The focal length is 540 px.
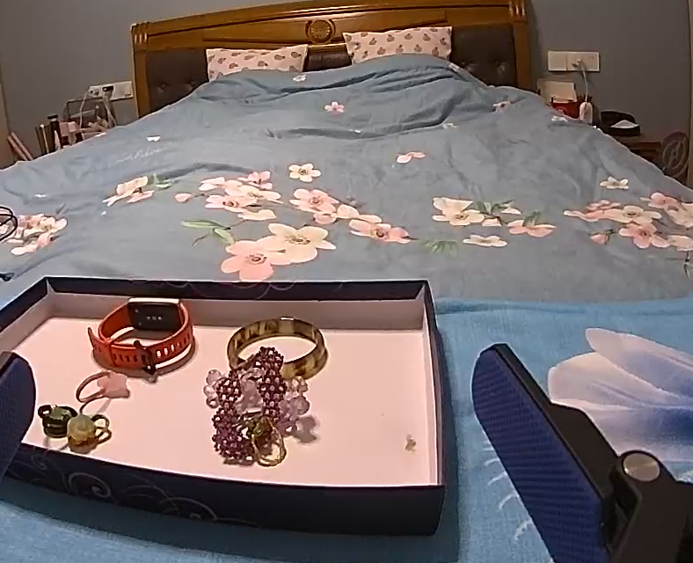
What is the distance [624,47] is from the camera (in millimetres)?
2050

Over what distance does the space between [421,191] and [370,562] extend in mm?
824

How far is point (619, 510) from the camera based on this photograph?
0.07 metres

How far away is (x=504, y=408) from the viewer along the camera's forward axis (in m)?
0.11

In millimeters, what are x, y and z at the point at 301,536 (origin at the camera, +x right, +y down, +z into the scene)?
(-15, 110, 214)

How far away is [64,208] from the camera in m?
0.99

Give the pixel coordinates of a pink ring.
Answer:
(104,387)

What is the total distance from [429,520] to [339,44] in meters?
2.15

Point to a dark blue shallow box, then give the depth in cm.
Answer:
[231,500], 20.9 cm

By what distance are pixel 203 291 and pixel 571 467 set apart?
32.9 cm

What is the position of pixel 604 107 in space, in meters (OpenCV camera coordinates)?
(1.211, -0.734, 2.185)

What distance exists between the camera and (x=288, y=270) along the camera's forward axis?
1.963 ft

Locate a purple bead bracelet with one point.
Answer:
(258, 407)

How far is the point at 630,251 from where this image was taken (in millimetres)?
649

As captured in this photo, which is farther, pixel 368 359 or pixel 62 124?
pixel 62 124

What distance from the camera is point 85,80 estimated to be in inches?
93.62

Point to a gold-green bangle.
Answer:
[277,343]

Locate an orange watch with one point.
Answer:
(148,337)

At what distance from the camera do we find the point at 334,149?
1.17m

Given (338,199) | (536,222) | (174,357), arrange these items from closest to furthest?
1. (174,357)
2. (536,222)
3. (338,199)

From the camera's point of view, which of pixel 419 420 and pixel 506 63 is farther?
pixel 506 63

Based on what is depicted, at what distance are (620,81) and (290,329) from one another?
7.761 feet
